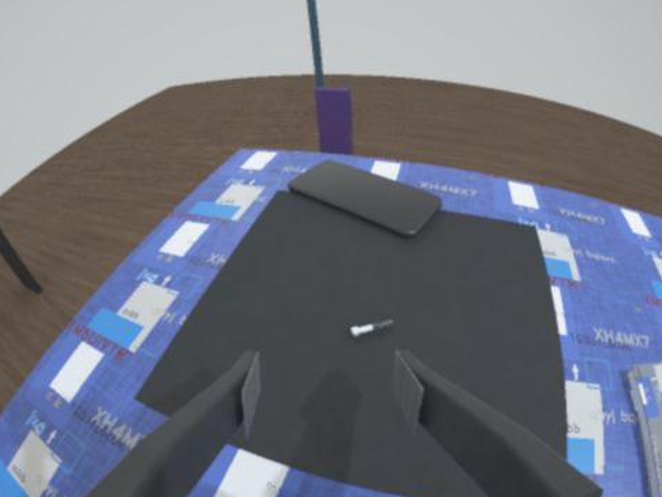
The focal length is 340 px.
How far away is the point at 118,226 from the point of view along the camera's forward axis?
6.023 feet

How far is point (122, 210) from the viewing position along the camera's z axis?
6.469 feet

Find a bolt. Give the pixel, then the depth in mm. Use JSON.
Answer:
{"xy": [370, 328], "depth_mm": 209}

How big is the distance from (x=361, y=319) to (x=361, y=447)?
85mm

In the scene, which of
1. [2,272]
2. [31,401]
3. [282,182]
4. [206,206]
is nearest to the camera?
[31,401]

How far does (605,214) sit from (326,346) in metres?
0.342

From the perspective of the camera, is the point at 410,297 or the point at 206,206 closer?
the point at 410,297

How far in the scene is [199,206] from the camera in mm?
338

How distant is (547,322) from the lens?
20.5 cm

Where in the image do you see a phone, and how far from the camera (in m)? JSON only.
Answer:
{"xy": [368, 198], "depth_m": 0.313}

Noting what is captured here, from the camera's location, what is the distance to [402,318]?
0.718 ft

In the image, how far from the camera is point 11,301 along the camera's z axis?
1357 mm

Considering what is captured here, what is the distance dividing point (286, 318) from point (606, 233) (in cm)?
33.0

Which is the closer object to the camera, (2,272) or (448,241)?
(448,241)

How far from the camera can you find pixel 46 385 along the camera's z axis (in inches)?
6.88

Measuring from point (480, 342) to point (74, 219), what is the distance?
104.13 inches

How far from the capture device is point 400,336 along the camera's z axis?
0.683ft

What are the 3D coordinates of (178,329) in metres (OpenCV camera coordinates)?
(-0.107, 0.058, 0.219)

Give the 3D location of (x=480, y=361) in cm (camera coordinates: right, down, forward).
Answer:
(9.4, 6.9, 18.9)
